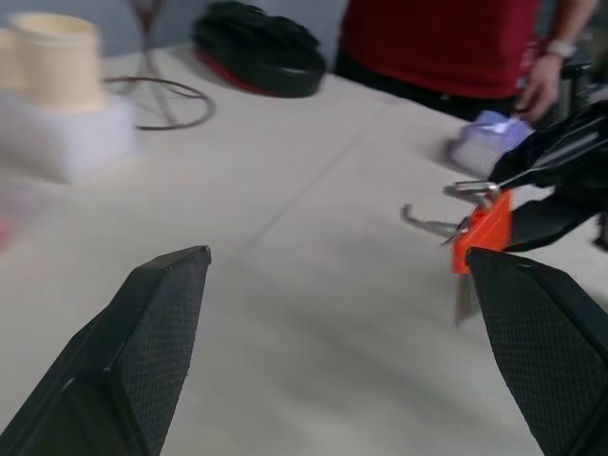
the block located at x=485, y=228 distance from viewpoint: 0.137 m
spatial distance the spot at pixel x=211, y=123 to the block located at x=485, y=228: 0.383 m
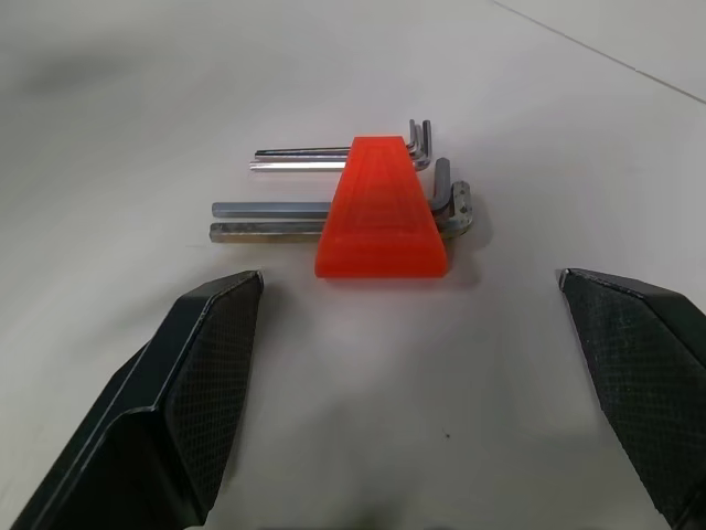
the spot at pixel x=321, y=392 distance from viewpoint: 0.086 m
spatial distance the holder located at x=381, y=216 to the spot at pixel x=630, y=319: 0.051 m
